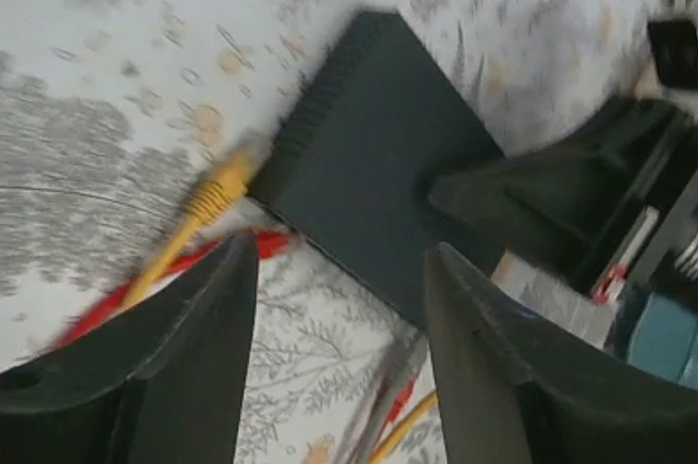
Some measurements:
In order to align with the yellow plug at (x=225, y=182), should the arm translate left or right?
left
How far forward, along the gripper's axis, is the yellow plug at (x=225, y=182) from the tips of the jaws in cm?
9.3 centimeters
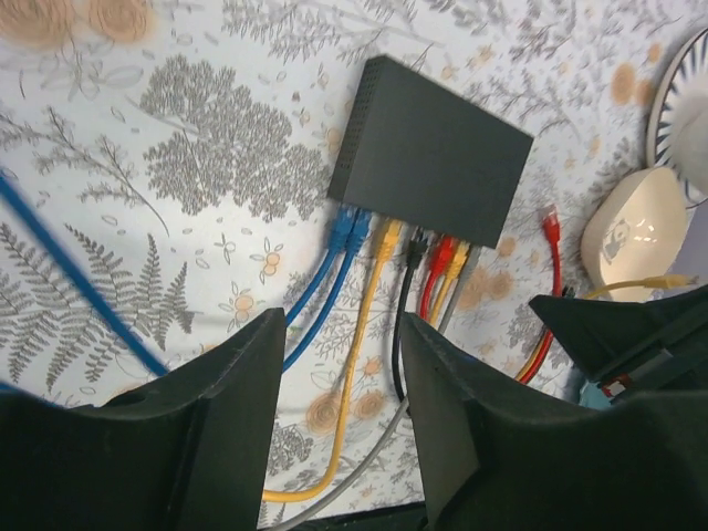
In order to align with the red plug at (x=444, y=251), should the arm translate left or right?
right
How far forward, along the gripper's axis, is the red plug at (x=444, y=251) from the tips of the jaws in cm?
15.9 centimeters
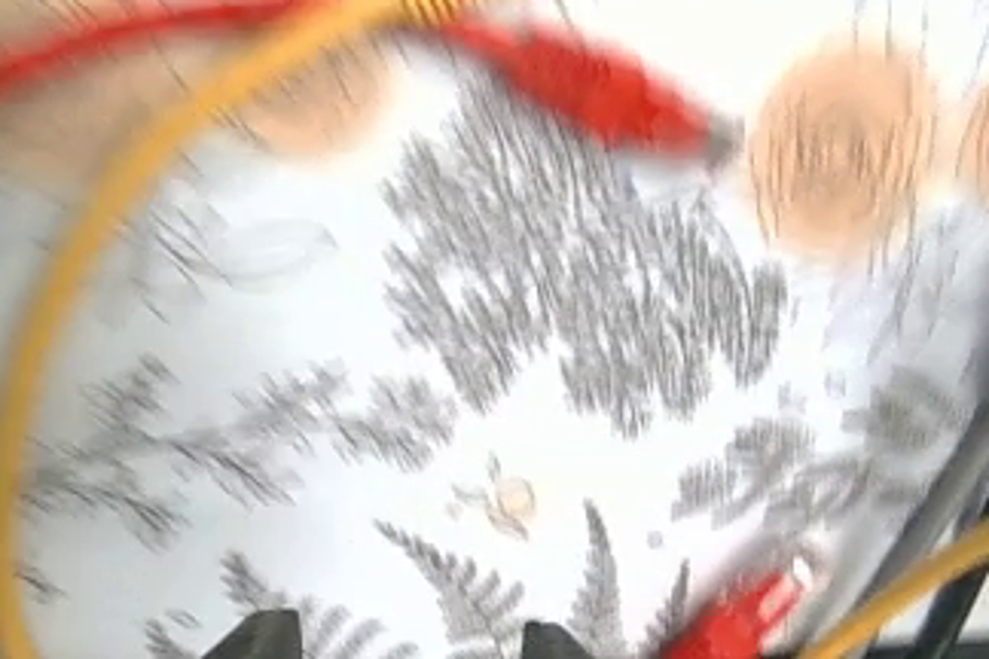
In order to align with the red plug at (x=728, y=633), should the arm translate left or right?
right
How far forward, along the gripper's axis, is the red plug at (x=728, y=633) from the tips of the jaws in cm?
6.1 centimeters
